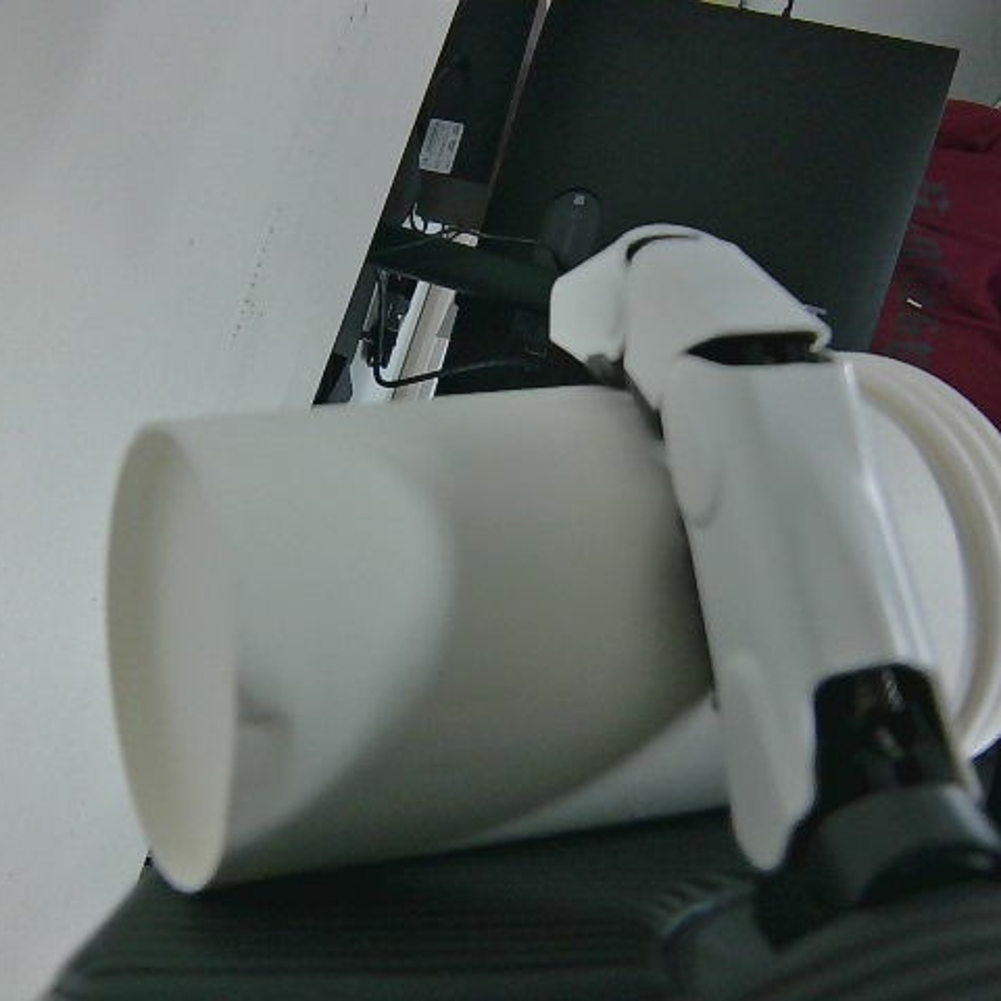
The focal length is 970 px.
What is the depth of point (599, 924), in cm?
10.1
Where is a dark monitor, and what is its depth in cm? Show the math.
Location: (760, 130)
Edges: (525, 89), (913, 203)
Apparent span = √((913 - 525)² + (203 - 89)²) = 404 px
Real span ≈ 31.4 cm
Depth = focal length × real span / apparent span = 970 × 31.4 / 404 = 75.4 cm
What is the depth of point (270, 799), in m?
0.10
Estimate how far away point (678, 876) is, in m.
0.11
